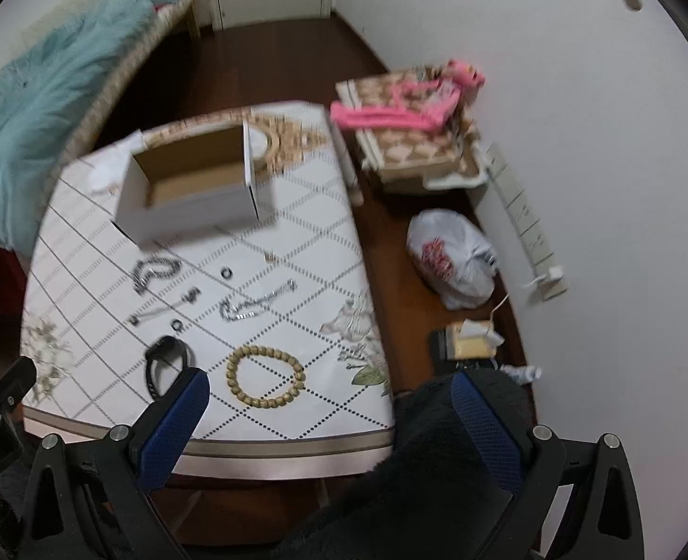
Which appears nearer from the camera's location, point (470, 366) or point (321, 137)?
point (321, 137)

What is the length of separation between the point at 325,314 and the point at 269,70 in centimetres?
151.2

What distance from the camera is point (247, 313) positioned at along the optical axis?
31.1 centimetres

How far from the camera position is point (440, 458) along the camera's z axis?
0.745 feet

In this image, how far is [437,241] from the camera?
0.712 metres

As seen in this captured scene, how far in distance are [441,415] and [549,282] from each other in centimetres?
53.9

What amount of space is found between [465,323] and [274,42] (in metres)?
1.955

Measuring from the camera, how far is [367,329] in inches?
12.52

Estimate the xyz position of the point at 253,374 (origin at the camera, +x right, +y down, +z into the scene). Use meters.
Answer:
(-0.096, 0.101, 0.287)

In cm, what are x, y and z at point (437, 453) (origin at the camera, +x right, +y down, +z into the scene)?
(9.2, 16.5, 23.2)

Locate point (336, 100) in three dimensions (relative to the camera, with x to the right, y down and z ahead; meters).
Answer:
(-0.025, -0.819, 1.141)

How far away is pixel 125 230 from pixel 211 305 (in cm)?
15.4

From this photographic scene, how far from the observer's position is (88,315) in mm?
279

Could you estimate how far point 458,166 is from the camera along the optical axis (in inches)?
29.40

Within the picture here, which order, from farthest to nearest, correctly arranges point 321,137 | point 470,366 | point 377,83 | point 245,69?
point 245,69
point 377,83
point 470,366
point 321,137

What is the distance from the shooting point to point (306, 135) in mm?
420

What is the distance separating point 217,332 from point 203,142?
25.9 centimetres

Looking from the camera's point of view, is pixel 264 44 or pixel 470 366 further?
pixel 264 44

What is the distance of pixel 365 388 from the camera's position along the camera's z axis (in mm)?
294

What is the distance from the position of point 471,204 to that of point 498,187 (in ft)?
0.592

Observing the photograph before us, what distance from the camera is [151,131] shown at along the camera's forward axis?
40.8cm

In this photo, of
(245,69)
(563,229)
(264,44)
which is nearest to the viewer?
(563,229)

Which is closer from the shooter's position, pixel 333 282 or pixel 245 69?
pixel 333 282
